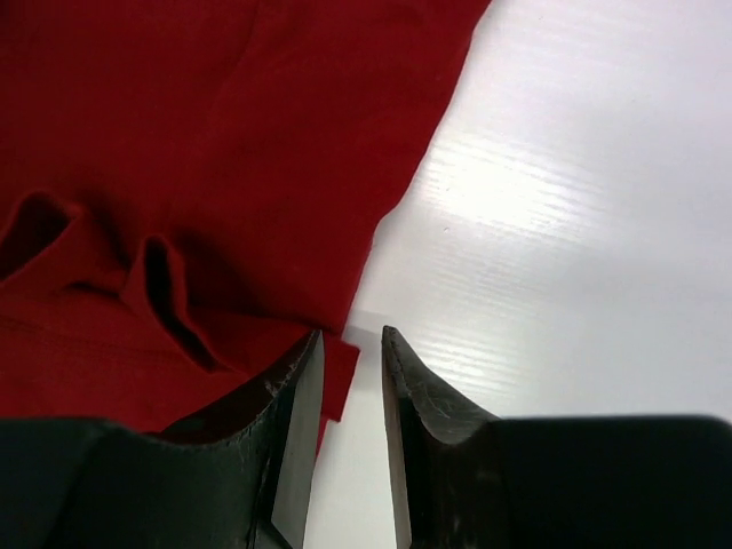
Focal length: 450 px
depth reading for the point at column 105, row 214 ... 19.3 cm
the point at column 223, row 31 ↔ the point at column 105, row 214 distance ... 9.1 cm
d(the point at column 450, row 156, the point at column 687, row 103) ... 9.9 cm
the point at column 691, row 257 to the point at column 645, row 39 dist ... 9.6 cm
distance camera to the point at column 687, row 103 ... 18.5 cm
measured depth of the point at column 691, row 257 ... 20.1 cm
